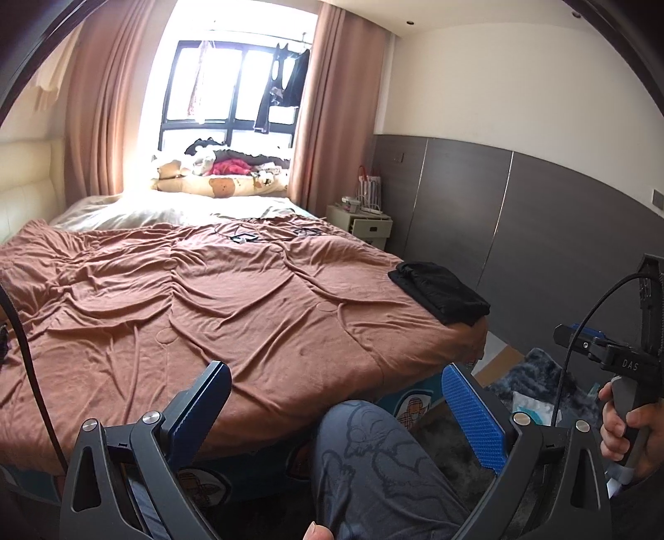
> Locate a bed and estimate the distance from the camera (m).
column 249, row 316, 0.56m
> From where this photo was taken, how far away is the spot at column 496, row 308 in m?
1.37m
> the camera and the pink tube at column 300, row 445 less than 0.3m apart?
Not in this picture
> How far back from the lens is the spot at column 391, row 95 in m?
1.78m
